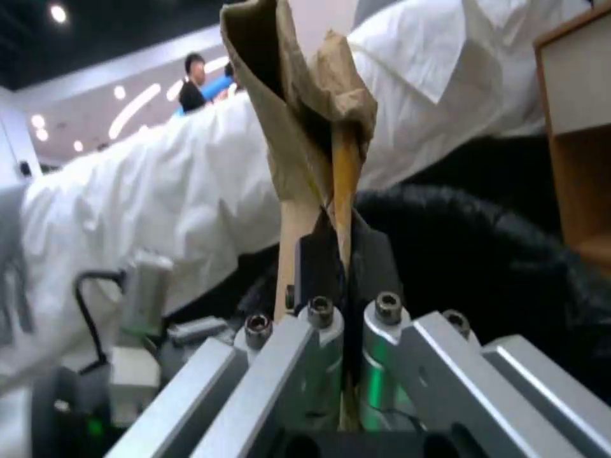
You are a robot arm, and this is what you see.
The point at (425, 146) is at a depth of 666 millimeters.
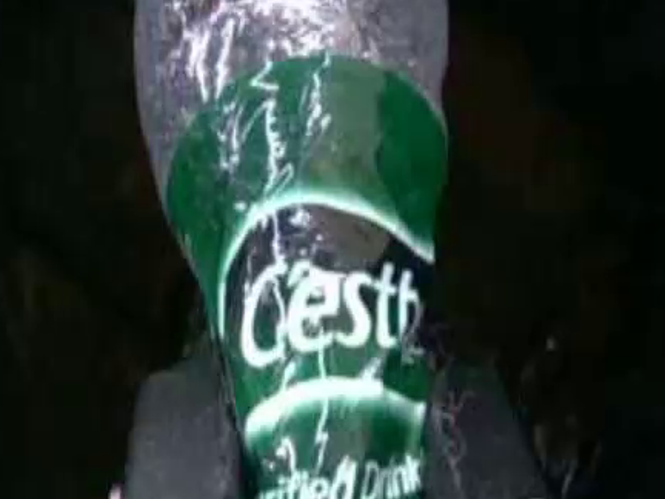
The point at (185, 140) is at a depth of 112 millimeters.
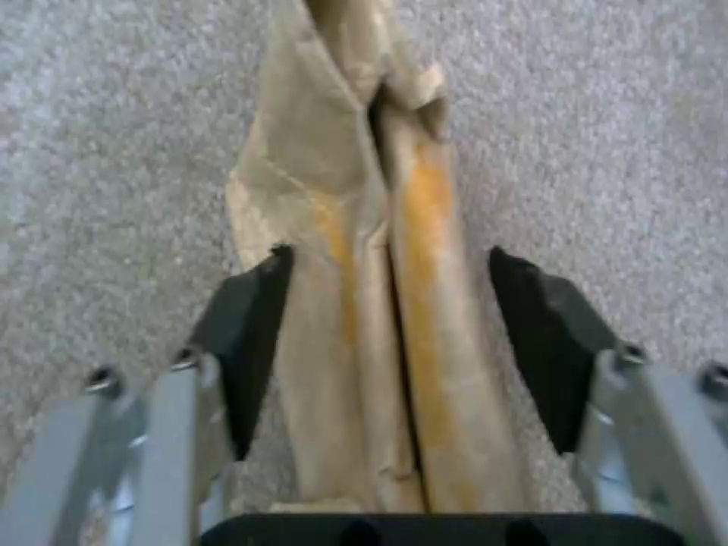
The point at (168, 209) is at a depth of 124 millimeters.
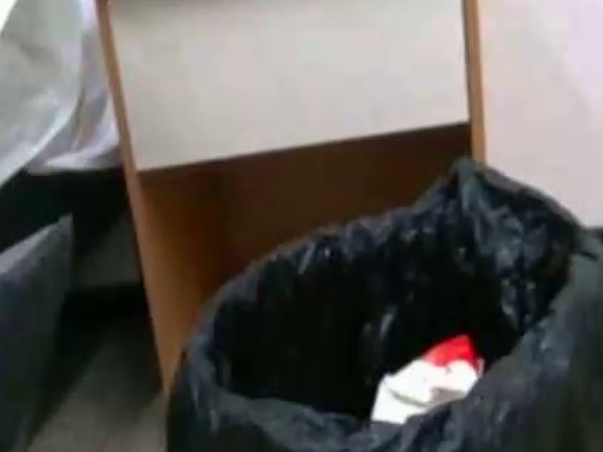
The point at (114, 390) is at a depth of 990 millimeters.
